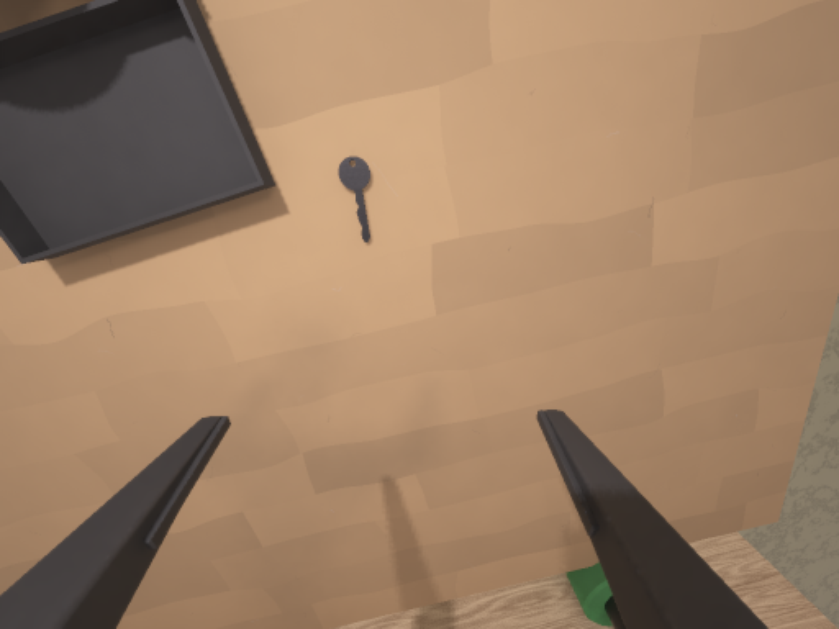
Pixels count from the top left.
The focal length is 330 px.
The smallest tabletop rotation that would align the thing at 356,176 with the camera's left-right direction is 74°.
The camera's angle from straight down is 21°.
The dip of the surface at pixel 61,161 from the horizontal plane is 0°.
